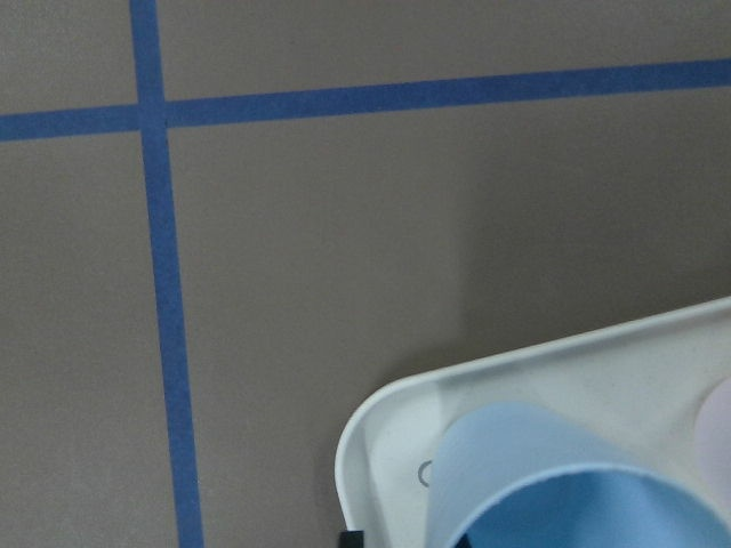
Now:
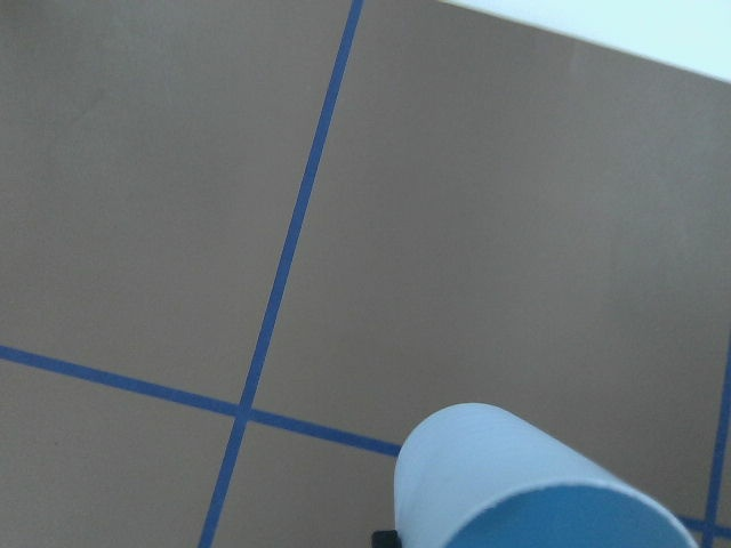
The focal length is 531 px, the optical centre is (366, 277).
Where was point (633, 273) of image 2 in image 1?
out of view
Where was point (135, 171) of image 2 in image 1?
out of view
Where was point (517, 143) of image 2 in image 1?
out of view
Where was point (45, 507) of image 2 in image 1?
out of view
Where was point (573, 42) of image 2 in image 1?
out of view
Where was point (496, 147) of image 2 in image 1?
out of view
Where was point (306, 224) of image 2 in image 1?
out of view
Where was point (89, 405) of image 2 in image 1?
out of view
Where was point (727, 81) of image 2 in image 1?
out of view
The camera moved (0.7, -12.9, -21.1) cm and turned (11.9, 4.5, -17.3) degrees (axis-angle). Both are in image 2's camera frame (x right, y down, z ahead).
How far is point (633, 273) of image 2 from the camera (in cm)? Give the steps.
Same point in image 1: out of view, so can't triangulate
Estimated depth ≈ 44.9 cm
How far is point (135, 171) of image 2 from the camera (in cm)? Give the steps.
Same point in image 1: out of view, so can't triangulate
Estimated depth ≈ 42.5 cm
